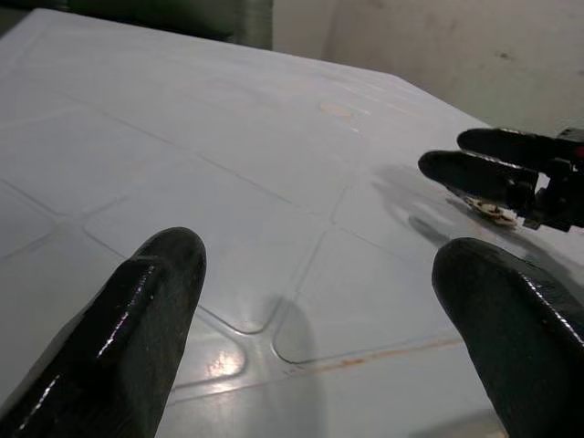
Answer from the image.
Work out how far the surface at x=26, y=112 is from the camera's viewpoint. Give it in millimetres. The camera is 266 mm from the surface at x=26, y=112.
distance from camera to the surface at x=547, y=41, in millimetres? Around 879 mm.
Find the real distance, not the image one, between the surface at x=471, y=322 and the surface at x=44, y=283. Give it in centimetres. That's roughly 15.0 cm.
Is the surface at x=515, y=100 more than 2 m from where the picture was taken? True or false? False
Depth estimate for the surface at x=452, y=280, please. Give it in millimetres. About 94 mm.
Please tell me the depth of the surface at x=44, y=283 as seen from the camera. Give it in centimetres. The surface at x=44, y=283 sits about 14.3 cm away.
